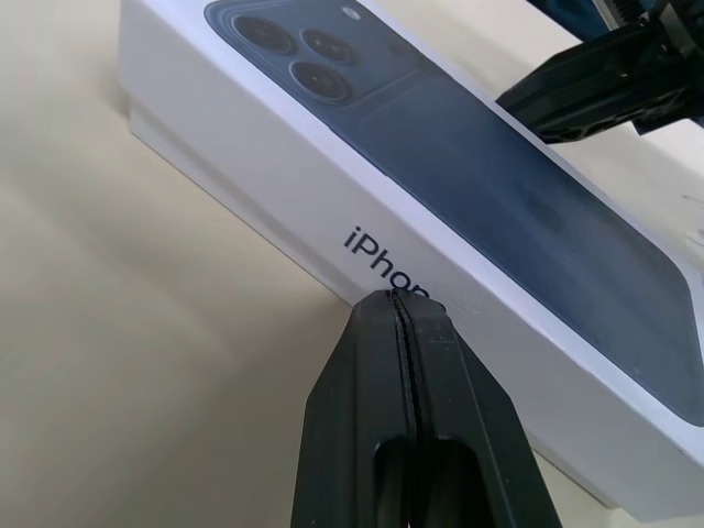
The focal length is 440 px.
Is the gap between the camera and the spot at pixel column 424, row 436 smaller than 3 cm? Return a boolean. false
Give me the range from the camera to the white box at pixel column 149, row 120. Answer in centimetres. 10.9 cm
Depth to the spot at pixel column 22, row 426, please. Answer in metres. 0.073 m
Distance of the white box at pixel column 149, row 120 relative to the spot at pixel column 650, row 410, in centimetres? 13.1 cm
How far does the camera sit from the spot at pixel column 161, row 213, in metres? 0.105 m
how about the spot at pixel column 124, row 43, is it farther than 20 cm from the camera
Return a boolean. false
